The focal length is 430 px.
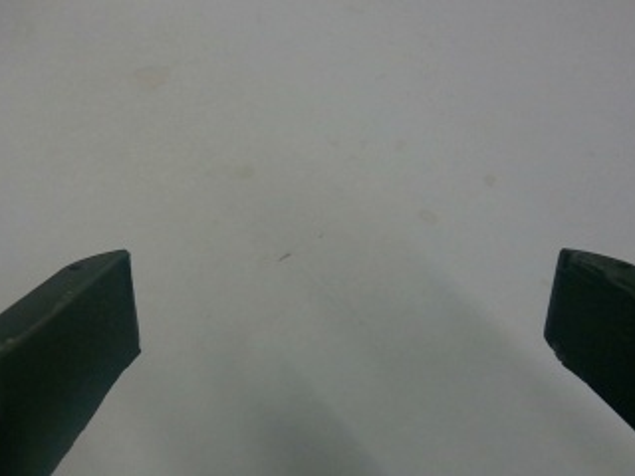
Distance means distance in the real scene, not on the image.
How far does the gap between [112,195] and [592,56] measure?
31.1 centimetres

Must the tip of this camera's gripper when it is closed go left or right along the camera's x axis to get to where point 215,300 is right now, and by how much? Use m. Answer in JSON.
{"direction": "left", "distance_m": 0.047}

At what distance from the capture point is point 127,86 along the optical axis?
23.6cm

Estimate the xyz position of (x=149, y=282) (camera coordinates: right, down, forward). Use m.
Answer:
(-0.070, 0.019, 0.177)

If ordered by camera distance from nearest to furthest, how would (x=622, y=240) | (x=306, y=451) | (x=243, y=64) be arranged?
(x=306, y=451) < (x=622, y=240) < (x=243, y=64)

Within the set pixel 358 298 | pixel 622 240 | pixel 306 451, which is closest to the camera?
pixel 306 451

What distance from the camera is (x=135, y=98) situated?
0.232 m

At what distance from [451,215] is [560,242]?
5.2cm

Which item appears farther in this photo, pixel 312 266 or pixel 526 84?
pixel 526 84

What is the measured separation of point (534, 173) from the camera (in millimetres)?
228

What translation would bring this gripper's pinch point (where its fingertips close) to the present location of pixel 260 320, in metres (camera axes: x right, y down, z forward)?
(-0.028, 0.027, 0.060)

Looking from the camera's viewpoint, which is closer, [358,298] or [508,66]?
[358,298]

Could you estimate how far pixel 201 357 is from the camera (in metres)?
0.163

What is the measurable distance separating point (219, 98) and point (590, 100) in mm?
222

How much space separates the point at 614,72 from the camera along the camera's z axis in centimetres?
28.3

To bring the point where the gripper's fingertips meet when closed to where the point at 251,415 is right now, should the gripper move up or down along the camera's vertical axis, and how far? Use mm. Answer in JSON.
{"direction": "down", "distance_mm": 57}

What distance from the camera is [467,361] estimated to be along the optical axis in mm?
172

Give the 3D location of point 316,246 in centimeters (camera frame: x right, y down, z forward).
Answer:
(-0.1, 0.4, 19.3)

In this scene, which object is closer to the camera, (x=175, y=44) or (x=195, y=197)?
(x=195, y=197)

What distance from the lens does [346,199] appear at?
20.8 centimetres

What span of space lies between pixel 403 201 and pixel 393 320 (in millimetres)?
62

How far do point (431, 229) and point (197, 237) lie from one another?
0.107 metres

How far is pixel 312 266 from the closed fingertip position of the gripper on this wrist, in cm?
7.5

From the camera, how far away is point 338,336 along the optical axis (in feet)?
0.566

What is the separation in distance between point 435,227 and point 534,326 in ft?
0.194

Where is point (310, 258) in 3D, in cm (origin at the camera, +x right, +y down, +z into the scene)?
(-0.3, 0.9, 18.9)

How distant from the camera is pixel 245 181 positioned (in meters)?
0.207
